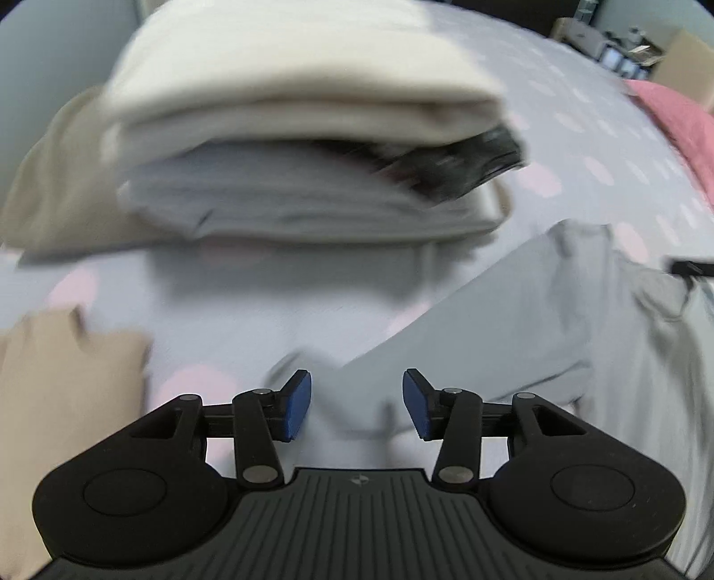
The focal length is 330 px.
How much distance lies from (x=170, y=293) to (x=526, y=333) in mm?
303

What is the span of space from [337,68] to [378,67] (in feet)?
0.057

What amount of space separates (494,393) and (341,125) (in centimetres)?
21.3

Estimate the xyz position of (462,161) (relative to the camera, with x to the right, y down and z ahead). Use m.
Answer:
(0.054, -0.068, 0.155)

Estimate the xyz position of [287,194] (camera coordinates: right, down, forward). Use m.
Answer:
(-0.042, -0.059, 0.190)

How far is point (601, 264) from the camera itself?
11.85 inches

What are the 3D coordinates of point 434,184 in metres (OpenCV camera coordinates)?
(0.040, -0.055, 0.161)

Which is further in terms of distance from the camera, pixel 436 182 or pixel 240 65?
pixel 436 182

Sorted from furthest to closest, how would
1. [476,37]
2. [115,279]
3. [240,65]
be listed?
[476,37]
[115,279]
[240,65]

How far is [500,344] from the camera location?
25.1 centimetres

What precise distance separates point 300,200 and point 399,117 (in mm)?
89

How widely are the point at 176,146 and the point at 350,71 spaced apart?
8.6 centimetres

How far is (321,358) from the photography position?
9.11 inches

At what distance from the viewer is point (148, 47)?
0.095 metres

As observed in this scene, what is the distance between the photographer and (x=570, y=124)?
1.604 feet

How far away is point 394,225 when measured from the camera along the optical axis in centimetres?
23.5

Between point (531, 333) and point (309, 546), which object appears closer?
point (309, 546)

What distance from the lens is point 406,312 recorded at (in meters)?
0.255

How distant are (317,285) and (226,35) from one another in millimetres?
189

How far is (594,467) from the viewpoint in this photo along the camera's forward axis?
0.163 ft

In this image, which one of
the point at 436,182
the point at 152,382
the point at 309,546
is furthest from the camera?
the point at 152,382

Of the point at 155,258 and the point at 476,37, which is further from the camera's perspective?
the point at 476,37

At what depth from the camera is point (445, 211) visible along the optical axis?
214mm
